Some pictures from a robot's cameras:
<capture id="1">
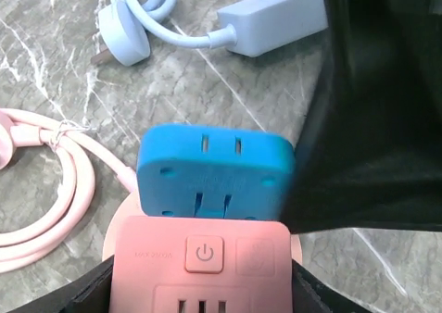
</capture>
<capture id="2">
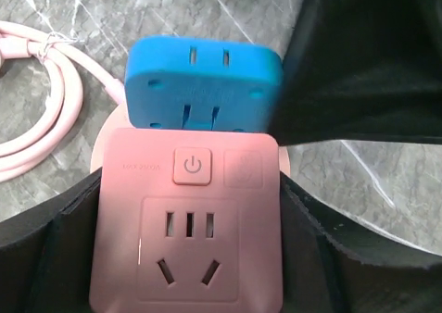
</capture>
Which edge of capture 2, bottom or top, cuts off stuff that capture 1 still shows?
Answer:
Top.
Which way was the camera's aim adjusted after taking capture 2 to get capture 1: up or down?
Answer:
Up.
